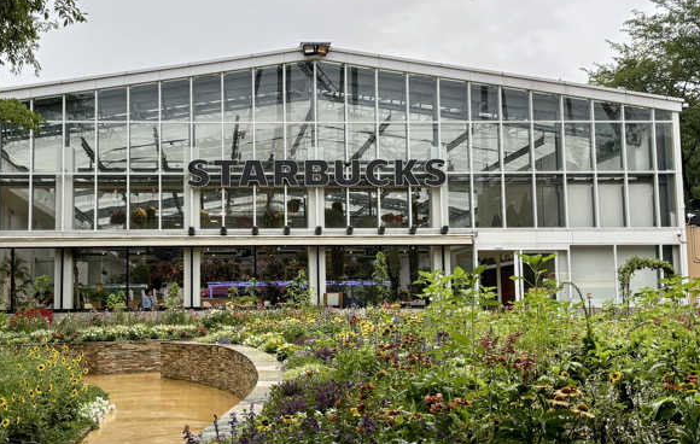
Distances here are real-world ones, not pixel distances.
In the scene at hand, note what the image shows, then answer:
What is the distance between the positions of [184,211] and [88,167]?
11.2ft

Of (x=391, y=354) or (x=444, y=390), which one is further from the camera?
(x=391, y=354)

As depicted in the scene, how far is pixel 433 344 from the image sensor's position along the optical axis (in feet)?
18.8

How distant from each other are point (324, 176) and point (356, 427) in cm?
1759

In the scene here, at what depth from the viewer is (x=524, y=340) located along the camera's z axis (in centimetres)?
518

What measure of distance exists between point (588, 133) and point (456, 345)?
19.4 meters

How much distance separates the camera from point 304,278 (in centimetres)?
1834

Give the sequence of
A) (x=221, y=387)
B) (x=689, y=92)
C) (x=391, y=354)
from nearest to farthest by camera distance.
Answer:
(x=391, y=354), (x=221, y=387), (x=689, y=92)

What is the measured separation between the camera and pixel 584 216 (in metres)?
21.1

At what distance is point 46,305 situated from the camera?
19.1 metres

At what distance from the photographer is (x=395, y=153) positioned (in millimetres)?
21092

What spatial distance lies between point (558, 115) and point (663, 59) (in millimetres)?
9216

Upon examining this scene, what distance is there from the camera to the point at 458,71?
21.5 meters

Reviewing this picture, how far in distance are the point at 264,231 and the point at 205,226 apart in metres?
1.97

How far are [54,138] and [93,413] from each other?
14.4m

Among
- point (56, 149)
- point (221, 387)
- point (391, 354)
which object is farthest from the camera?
point (56, 149)

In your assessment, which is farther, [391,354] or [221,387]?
[221,387]

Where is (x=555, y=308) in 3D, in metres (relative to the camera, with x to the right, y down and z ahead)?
(1.56, 0.66, 4.73)

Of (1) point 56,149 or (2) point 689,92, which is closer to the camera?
(1) point 56,149

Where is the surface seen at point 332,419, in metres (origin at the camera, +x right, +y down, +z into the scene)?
(-0.09, 1.05, 3.24)

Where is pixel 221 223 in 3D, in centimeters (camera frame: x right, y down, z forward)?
(-425, 6, 2022)

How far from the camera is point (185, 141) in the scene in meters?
20.5

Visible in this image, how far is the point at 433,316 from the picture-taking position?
6095mm
